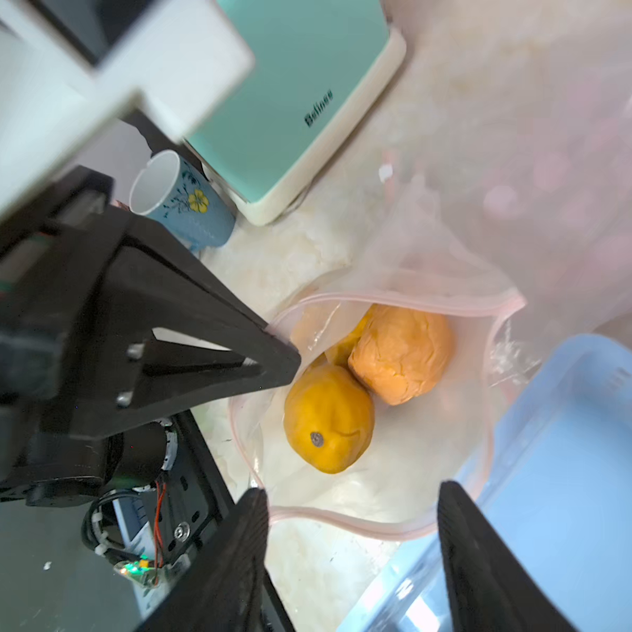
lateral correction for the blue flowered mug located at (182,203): left
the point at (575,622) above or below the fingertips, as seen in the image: below
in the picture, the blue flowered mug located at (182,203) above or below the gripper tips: above
